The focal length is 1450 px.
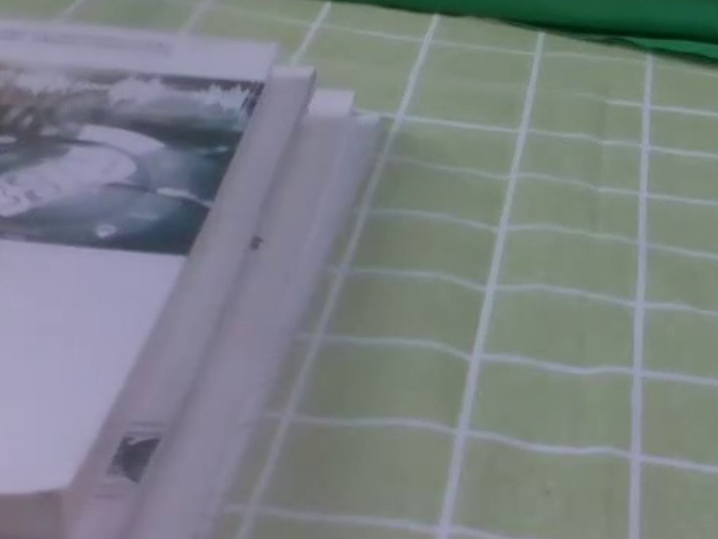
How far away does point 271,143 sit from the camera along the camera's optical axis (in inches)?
17.65

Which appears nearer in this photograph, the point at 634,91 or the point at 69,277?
the point at 69,277

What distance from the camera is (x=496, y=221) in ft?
1.642

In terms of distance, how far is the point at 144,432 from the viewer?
0.344 m

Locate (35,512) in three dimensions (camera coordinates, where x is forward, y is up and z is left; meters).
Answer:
(0.309, -0.050, 0.065)

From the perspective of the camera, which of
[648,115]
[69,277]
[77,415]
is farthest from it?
[648,115]

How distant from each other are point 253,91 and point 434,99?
0.128 metres

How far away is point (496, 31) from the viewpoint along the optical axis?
2.119 ft

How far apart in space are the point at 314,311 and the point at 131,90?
0.298 ft

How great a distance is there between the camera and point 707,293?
46.0cm

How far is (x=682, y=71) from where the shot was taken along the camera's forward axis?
61.6 centimetres

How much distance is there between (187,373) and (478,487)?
0.079m

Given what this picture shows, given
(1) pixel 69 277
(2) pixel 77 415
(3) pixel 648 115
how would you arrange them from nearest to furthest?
(2) pixel 77 415 → (1) pixel 69 277 → (3) pixel 648 115

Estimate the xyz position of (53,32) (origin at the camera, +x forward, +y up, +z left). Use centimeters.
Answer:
(51.2, 7.8, 9.9)

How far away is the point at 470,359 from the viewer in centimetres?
42.8

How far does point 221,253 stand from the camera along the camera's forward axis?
402 mm

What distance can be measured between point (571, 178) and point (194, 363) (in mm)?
204

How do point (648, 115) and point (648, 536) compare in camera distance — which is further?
point (648, 115)

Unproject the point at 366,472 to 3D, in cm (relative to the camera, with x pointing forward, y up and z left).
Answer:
(38.3, -5.3, -0.2)

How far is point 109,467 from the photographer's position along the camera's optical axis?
1.082 ft

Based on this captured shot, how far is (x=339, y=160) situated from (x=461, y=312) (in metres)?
0.090

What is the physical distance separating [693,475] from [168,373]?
139 mm
